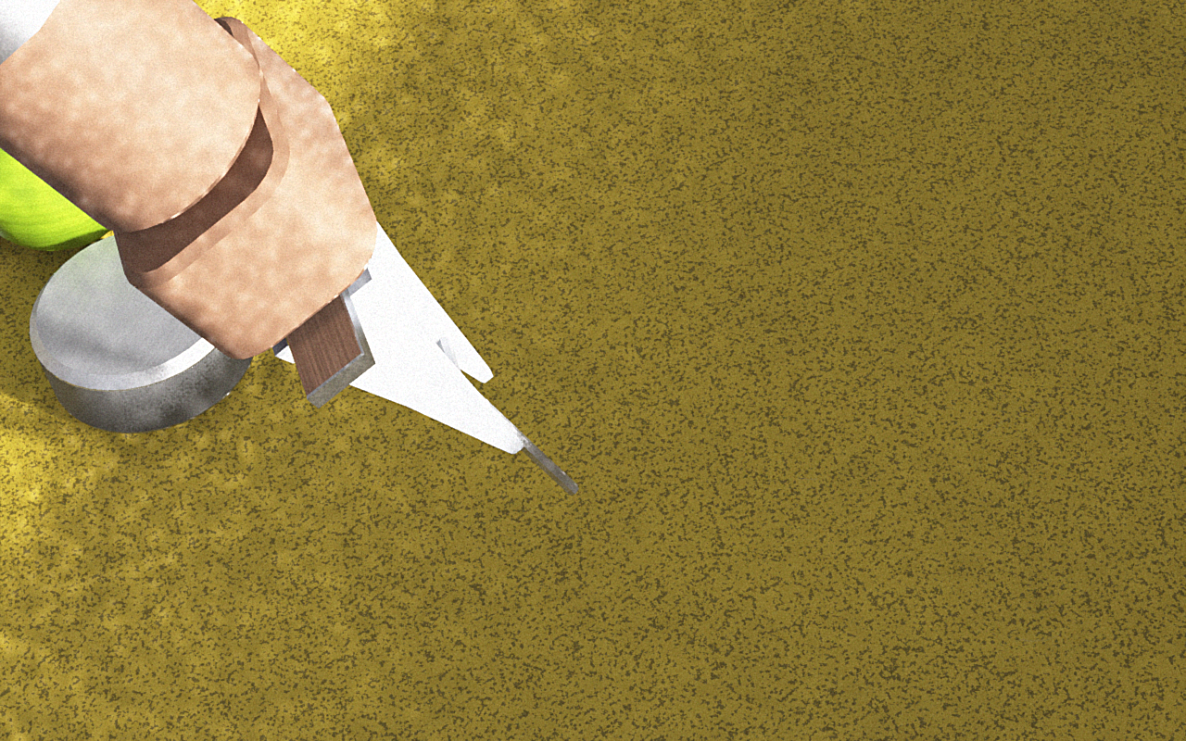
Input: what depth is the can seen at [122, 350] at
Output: 84.4 cm
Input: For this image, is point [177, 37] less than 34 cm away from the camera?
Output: no
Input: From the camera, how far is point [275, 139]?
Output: 56.3 cm
